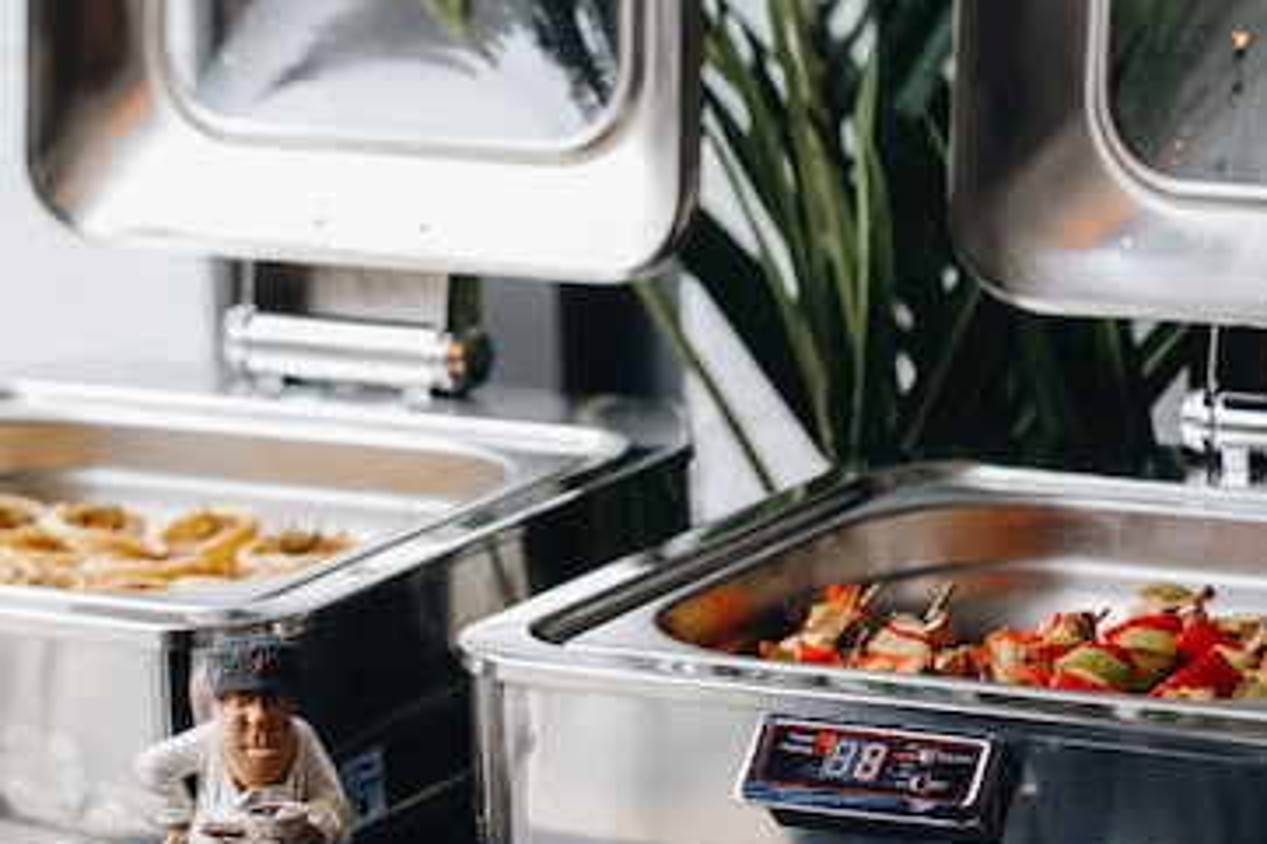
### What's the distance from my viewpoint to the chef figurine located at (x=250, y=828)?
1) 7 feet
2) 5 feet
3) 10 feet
1) 7 feet

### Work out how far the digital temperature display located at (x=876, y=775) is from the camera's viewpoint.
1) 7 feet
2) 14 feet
1) 7 feet

